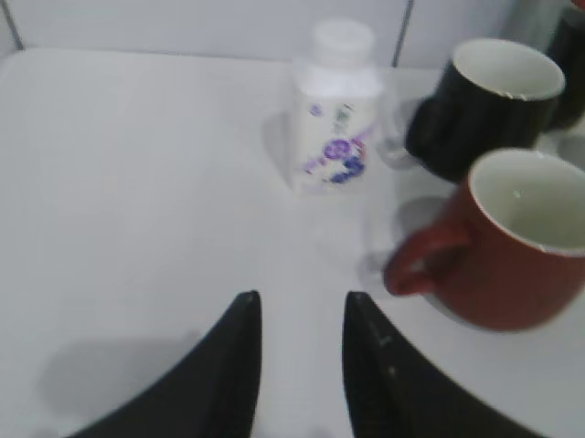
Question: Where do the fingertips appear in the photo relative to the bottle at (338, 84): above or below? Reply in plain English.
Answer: The fingertips appear below the bottle at (338, 84) in the photo.

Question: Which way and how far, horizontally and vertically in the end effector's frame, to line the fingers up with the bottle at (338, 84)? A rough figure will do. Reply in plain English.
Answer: It's 2 cm to the right and 4 cm up.

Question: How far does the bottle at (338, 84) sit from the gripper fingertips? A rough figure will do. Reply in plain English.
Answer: roughly 20 cm

